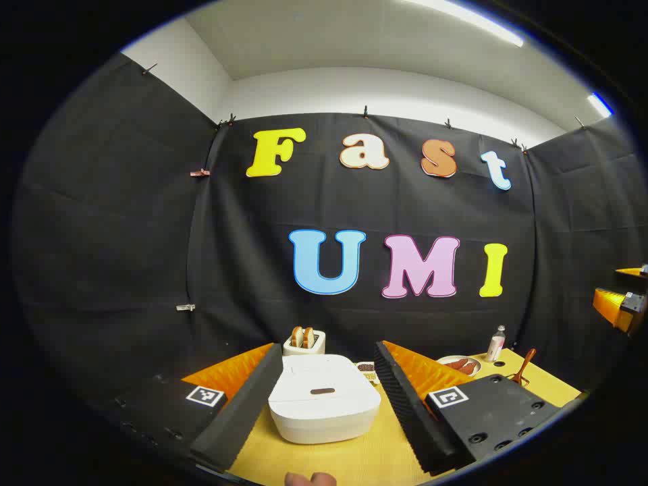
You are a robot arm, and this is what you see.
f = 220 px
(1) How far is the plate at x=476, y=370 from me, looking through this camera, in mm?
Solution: Approximately 526 millimetres
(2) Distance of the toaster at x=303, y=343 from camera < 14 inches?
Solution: No
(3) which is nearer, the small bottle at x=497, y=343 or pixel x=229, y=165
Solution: The small bottle at x=497, y=343
